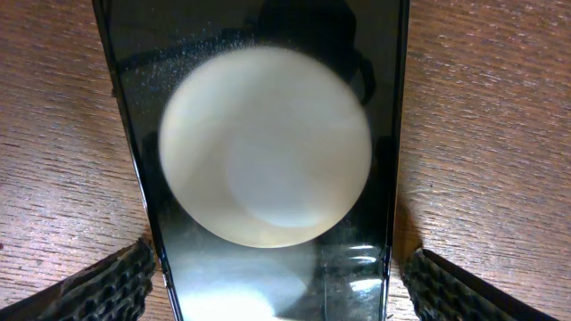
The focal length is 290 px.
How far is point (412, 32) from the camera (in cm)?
7.5
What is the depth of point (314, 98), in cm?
7.7
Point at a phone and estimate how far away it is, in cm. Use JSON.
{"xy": [318, 280], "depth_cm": 9.9}
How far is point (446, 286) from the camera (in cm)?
7.9
